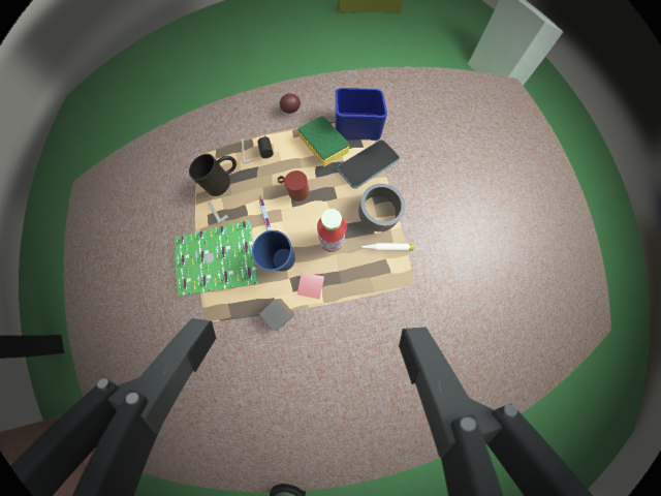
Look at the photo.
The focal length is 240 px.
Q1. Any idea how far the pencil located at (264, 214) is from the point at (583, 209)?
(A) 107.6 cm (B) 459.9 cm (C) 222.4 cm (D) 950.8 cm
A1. A

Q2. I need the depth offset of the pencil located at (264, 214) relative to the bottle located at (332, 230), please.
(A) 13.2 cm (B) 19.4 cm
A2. A

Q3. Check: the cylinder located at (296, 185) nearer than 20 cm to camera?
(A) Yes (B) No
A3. B

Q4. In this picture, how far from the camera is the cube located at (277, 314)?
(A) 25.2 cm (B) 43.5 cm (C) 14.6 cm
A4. B

